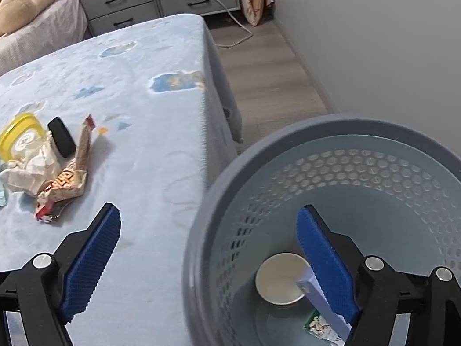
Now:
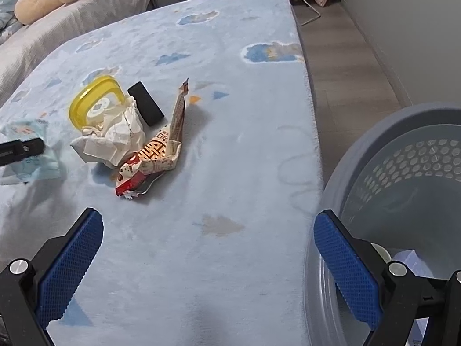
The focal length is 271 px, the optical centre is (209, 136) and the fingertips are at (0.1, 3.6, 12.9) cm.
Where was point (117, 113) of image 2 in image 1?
[36, 147]
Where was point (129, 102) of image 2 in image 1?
[46, 136]
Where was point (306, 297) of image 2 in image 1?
[185, 304]
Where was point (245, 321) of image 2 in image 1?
[136, 324]
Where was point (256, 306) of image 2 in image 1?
[144, 311]
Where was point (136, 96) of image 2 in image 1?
[54, 130]
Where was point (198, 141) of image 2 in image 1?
[102, 169]
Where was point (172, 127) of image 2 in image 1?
[78, 158]
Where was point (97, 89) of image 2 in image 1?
[19, 126]
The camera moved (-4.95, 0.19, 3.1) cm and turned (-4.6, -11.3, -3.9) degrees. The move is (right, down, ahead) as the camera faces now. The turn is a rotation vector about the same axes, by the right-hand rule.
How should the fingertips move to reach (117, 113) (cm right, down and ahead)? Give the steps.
Match in image 1: (36, 147)
Lens distortion: too large to triangulate
Depth by eye ≈ 27.1 cm
Right of the camera ≈ -9.6 cm
Down from the camera ≈ -2.5 cm
From the fingertips = (right, down, depth) - fingertips = (-9.6, -2.5, 27.1) - (0.1, 3.6, 12.9) = (-9.7, -6.1, 14.2) cm
Between the fingers? no
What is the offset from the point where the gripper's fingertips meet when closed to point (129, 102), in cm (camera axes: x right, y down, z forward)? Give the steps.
Match in image 1: (46, 136)
Lens distortion: too large to triangulate
Depth by eye ≈ 29.0 cm
Right of the camera ≈ -8.8 cm
Down from the camera ≈ -3.8 cm
From the fingertips = (right, down, depth) - fingertips = (-8.8, -3.8, 29.0) - (0.1, 3.6, 12.9) = (-8.9, -7.4, 16.1) cm
Between the fingers? no
